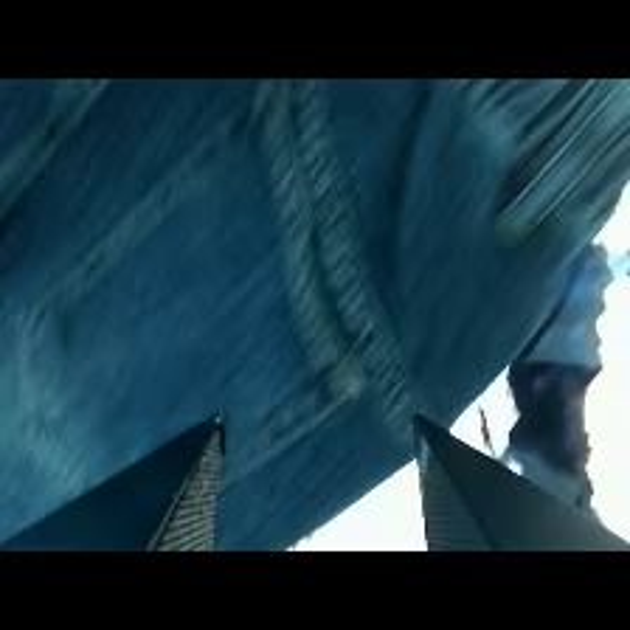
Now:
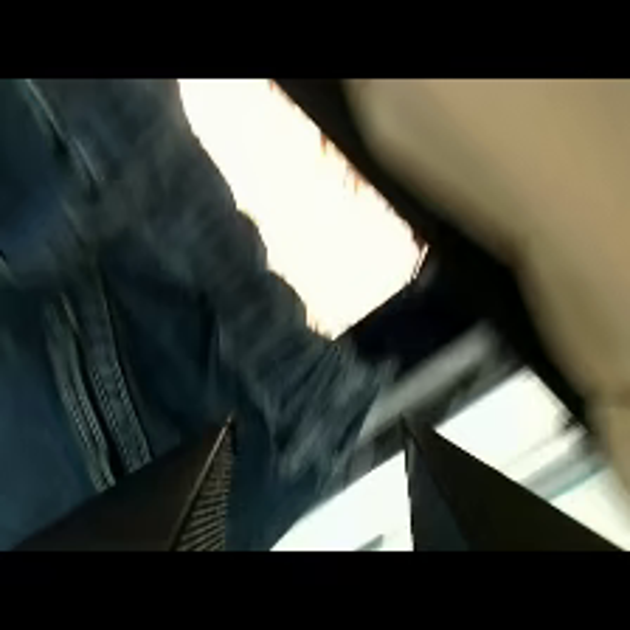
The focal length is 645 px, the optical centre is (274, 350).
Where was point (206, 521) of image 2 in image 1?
on the gripper
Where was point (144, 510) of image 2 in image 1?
on the gripper
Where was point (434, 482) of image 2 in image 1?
on the gripper
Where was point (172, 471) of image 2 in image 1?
on the gripper
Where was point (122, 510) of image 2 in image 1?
on the gripper
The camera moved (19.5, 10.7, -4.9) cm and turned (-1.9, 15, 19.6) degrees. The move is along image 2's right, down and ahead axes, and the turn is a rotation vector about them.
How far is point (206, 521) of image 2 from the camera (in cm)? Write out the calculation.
Same point in image 1: it moves with the camera, so can't triangulate
Depth ≈ 15.1 cm
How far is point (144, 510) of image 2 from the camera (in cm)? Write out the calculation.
Same point in image 1: it moves with the camera, so can't triangulate
Depth ≈ 11.8 cm
